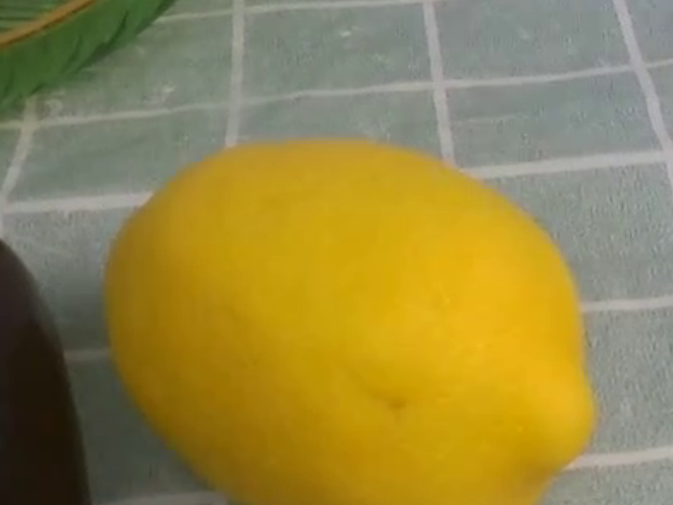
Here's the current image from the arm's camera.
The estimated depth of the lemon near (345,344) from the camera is 0.234 m.
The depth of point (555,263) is 0.259 m.
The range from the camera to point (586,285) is 0.318 m.
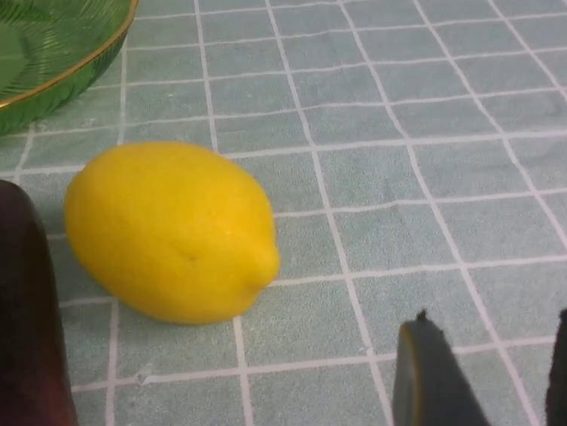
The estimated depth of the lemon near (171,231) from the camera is 0.230 m.
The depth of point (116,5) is 0.400 m.
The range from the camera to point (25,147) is 0.349 m.
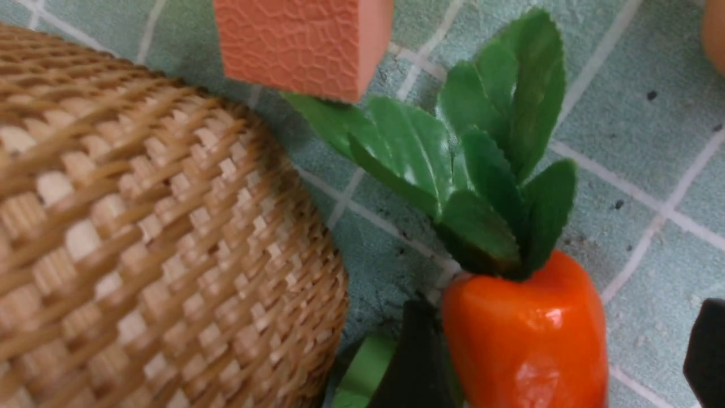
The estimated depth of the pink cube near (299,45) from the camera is 0.107 m.
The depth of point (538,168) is 0.141 m.
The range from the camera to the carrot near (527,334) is 0.114 m.
